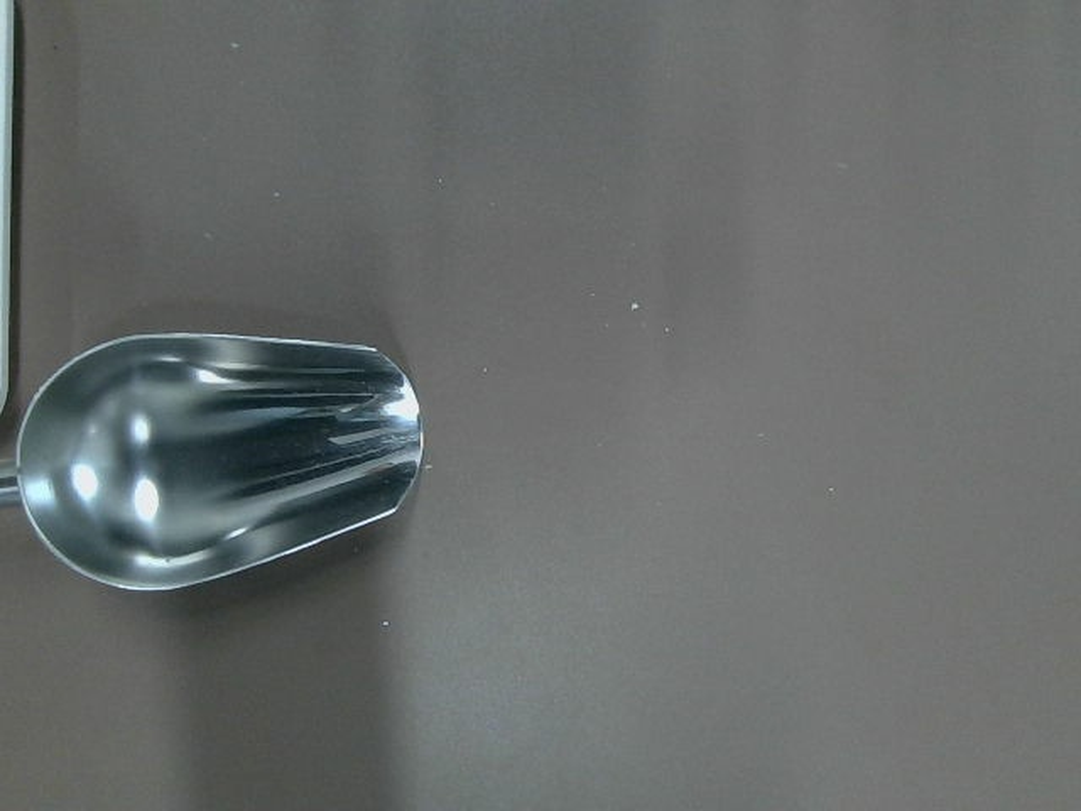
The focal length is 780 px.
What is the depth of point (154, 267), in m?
0.332
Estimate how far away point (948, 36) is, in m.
0.343
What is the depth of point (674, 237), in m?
0.342
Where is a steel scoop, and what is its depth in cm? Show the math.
Position in the image: (222, 460)
Endpoints: (219, 335), (219, 576)
Size in pixels = 576 − 335 = 241 px
Actual size ≈ 9.7 cm
Depth = focal length × actual size / size in pixels = 780 × 9.7 / 241 = 31.4 cm
